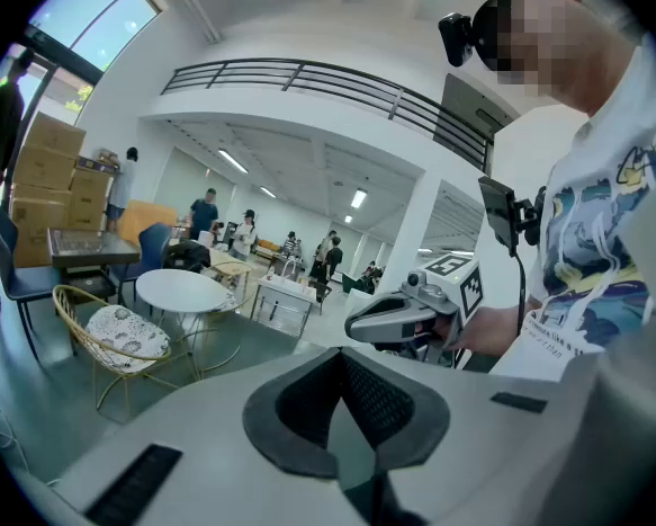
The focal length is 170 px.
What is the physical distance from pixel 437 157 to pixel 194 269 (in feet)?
9.120

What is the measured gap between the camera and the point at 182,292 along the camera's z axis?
0.743 meters

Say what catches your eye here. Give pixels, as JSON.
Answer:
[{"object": "people", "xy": [205, 214]}]

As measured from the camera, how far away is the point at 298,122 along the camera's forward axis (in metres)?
1.566

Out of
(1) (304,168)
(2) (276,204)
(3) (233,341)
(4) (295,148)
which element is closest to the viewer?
(3) (233,341)

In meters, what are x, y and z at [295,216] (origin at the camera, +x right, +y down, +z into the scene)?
(-1.116, -1.573, 5.626)

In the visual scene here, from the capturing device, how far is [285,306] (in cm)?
190.6

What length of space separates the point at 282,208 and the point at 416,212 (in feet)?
15.952

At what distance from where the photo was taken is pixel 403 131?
59.93 inches

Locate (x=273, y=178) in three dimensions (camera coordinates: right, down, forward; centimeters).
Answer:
(-160.5, -248.7, 460.6)

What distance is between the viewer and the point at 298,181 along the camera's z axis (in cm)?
428.2

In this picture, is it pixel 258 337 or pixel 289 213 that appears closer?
pixel 258 337

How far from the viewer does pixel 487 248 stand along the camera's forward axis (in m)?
1.449

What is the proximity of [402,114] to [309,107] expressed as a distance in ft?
3.853

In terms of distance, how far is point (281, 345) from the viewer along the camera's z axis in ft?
5.428

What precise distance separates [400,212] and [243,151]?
3.865 meters

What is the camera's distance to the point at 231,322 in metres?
1.660

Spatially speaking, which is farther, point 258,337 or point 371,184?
point 371,184
